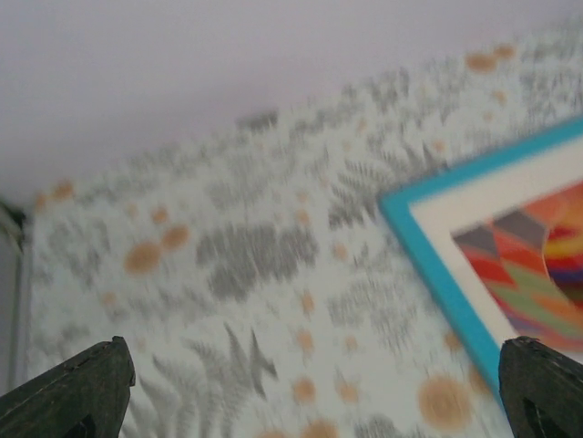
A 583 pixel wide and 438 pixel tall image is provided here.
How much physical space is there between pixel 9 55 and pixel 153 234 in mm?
213

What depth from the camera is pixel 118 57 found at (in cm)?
40.3

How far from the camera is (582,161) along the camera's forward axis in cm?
41.3

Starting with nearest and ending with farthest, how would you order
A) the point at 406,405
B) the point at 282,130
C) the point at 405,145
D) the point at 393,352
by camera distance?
1. the point at 406,405
2. the point at 393,352
3. the point at 405,145
4. the point at 282,130

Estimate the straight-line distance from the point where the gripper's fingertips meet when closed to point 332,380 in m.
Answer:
0.266

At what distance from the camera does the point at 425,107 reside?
0.491 m

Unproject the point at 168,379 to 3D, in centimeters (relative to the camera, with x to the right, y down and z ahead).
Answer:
(-11.0, 14.4, 35.8)

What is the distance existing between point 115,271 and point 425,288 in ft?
1.052

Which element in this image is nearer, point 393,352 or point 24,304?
point 393,352

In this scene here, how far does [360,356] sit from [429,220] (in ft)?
0.510

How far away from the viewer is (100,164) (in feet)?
1.652

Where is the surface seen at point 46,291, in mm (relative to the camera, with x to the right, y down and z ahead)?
(-259, 77, 425)

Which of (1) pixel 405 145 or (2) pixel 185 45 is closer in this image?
(2) pixel 185 45

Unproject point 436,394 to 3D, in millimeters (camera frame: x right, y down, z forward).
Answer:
(120, 145, 320)

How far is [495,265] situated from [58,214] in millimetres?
487

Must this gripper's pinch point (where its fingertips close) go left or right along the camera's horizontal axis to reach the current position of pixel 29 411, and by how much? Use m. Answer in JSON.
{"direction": "left", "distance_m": 0.048}

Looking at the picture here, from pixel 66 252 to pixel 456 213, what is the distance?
0.428m

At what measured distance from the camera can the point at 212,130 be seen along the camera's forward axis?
1.699ft

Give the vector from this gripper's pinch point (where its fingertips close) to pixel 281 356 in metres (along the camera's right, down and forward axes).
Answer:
(-0.013, 0.089, 0.259)

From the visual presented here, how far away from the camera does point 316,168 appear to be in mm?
463

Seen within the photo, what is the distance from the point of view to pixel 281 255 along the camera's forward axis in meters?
0.409

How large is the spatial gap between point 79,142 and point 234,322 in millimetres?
287

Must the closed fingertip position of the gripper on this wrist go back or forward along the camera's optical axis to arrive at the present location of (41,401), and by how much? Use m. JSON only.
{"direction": "back", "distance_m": 0.028}

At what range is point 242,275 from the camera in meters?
0.403

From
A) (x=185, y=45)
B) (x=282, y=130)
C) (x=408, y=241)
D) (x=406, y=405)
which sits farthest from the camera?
(x=282, y=130)

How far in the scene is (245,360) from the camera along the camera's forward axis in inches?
14.05

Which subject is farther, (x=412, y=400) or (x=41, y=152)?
(x=41, y=152)
